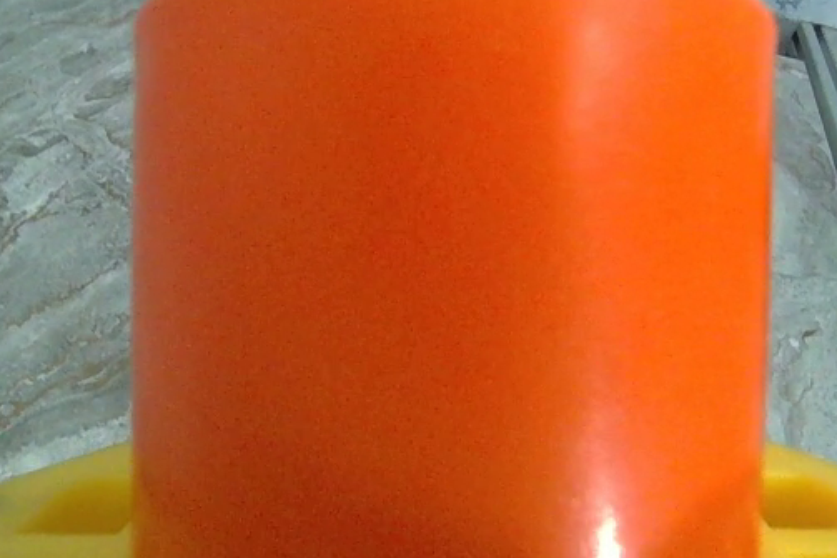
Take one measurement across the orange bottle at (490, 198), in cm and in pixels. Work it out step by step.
Physical size ≈ 5.4 cm
Edges: (137, 198), (767, 198)
Size in pixels = 767 - 137 = 630 px
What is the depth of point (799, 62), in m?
0.558
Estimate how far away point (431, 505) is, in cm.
4.6
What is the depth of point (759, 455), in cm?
5.7
